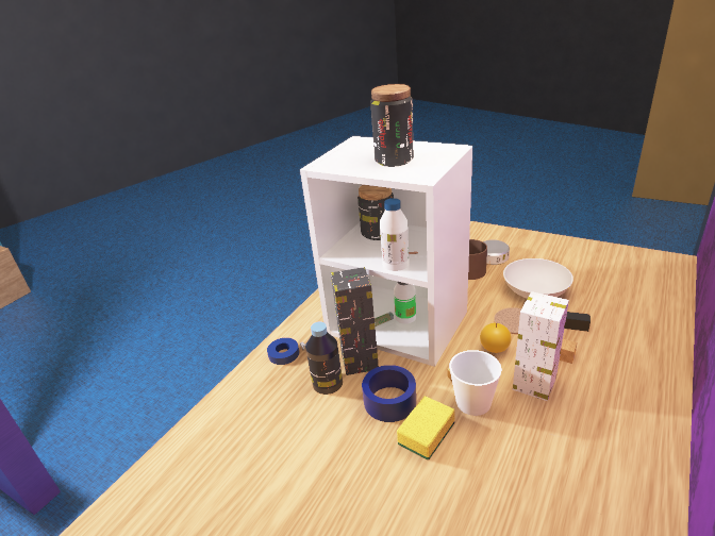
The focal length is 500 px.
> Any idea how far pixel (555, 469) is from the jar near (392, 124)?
64.1 centimetres
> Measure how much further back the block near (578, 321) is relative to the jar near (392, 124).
21.3 centimetres
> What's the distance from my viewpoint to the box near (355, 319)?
98.1 centimetres
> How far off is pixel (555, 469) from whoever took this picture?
82.7 centimetres
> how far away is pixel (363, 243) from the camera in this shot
110.0 centimetres
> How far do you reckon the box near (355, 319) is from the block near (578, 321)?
49.7 centimetres
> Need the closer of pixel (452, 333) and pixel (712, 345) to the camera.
pixel (712, 345)
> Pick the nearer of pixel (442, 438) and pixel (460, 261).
pixel (442, 438)
